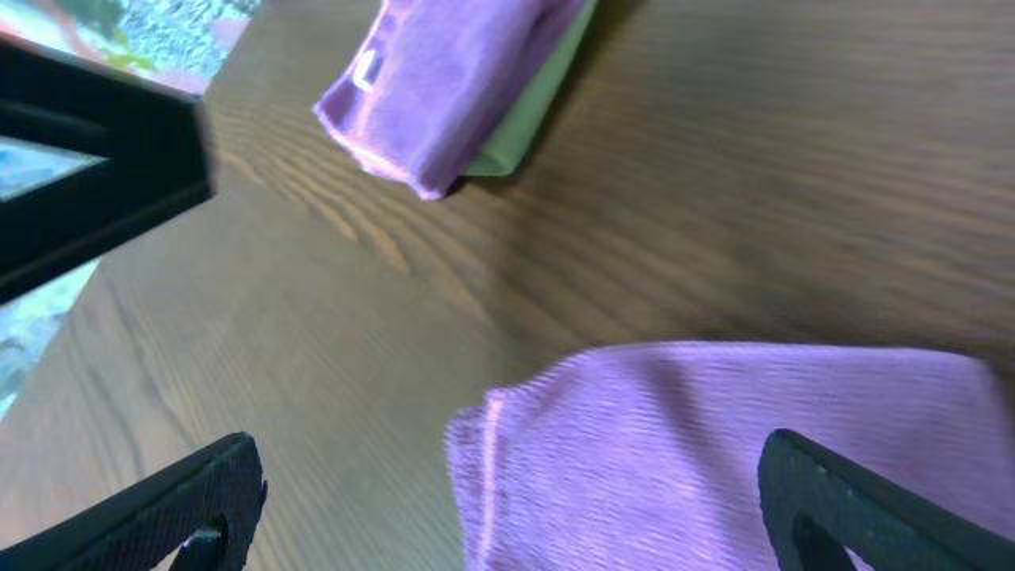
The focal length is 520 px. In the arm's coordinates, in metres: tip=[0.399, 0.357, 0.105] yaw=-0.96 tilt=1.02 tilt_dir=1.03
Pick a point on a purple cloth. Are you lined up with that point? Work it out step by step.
Purple cloth: at (452, 54)
Where the gripper would land if lowered straight down: (681, 505)
Gap right in the picture: about -0.072 m
Gap up in the picture: about 0.216 m
Picture right, in the arm's axes = (cos(yaw), sin(yaw)) = (cos(-0.96), sin(-0.96)) = (0.574, -0.819)
Picture up, in the arm's axes = (-sin(yaw), cos(yaw)) = (0.819, 0.574)
Move = gap right * picture right + gap up * picture up = -0.072 * (0.574, -0.819) + 0.216 * (0.819, 0.574) = (0.136, 0.183) m
Goal = tip + move = (0.399, 0.357) + (0.136, 0.183) = (0.535, 0.540) m
Distance to move = sqrt(0.136^2 + 0.183^2) = 0.228 m
Lined up (within 0.02 m)? 0.228 >= 0.02, so no
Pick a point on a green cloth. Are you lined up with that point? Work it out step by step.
Green cloth: at (495, 164)
Where the gripper would land if lowered straight down: (681, 505)
Gap right in the picture: about -0.070 m
Gap up in the picture: about 0.169 m
Picture right, in the arm's axes = (cos(yaw), sin(yaw)) = (cos(-0.96), sin(-0.96)) = (0.574, -0.819)
Picture up, in the arm's axes = (-sin(yaw), cos(yaw)) = (0.819, 0.574)
Move = gap right * picture right + gap up * picture up = -0.070 * (0.574, -0.819) + 0.169 * (0.819, 0.574) = (0.098, 0.154) m
Goal = tip + move = (0.399, 0.357) + (0.098, 0.154) = (0.497, 0.511) m
Distance to move = sqrt(0.098^2 + 0.154^2) = 0.183 m
Lined up (within 0.02 m)? 0.183 >= 0.02, so no
